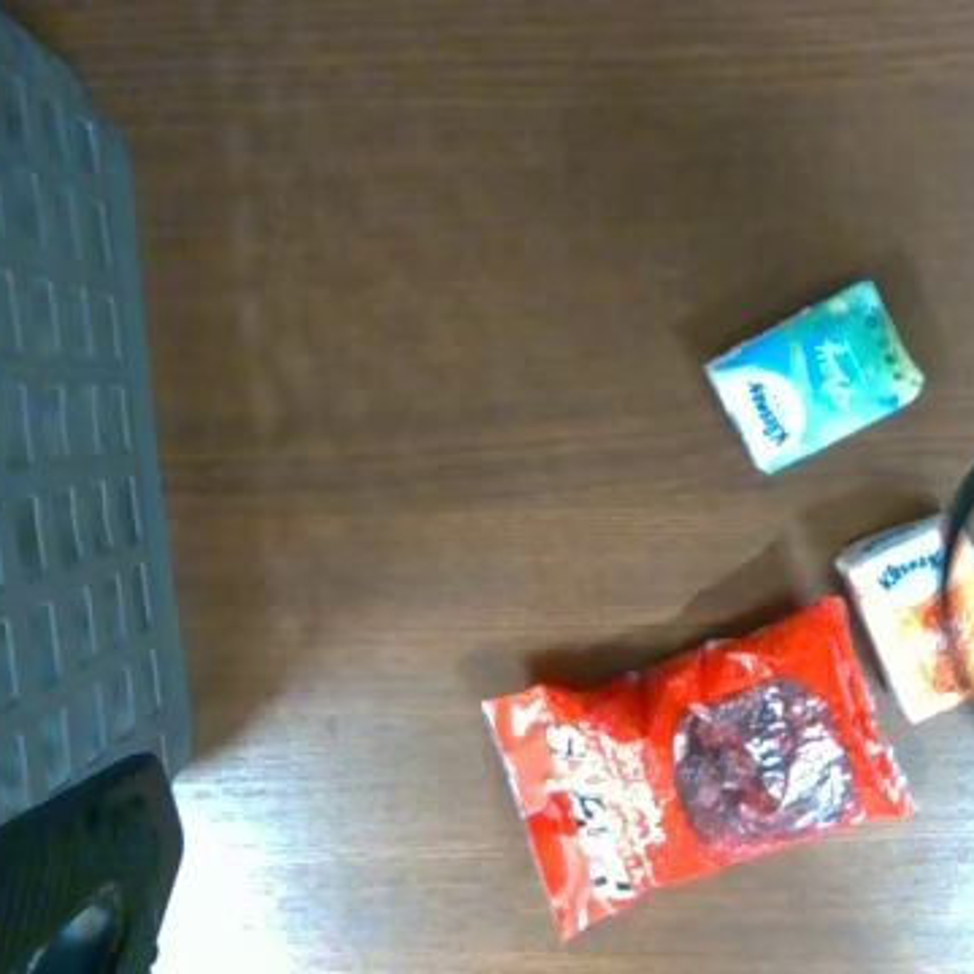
How far are the pincers' tips from the teal packet at (818, 377)?
A. 5.3 in
B. 11.3 in
C. 2.5 in

B

